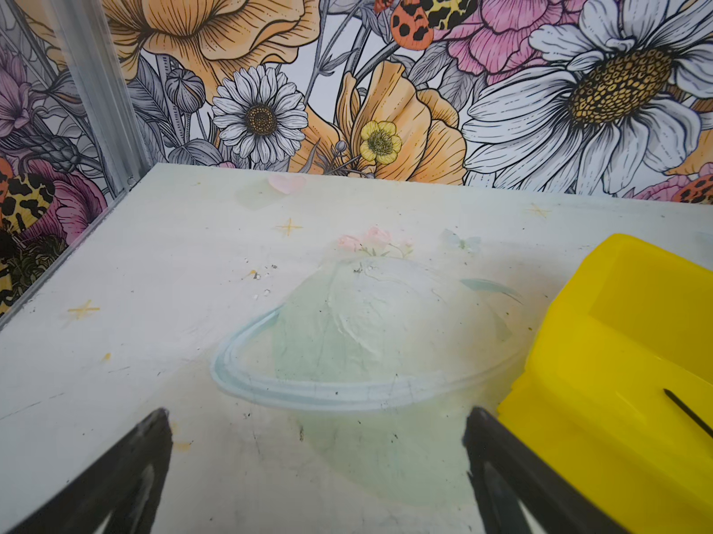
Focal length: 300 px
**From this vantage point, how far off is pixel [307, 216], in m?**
0.351m

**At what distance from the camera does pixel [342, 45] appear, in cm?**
35.2cm

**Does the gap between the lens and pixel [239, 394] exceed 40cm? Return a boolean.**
False

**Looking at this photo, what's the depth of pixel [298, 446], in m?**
0.181m

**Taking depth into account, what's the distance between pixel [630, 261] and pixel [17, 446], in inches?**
16.7in

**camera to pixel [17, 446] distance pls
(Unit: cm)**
15.2cm

